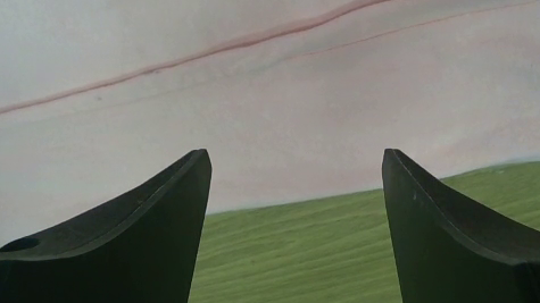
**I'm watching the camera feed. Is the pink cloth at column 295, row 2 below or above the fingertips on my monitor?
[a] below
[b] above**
[b] above

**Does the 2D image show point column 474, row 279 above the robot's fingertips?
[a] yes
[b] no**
[b] no

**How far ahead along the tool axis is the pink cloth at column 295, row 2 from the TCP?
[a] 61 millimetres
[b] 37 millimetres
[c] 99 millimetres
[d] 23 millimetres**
[c] 99 millimetres

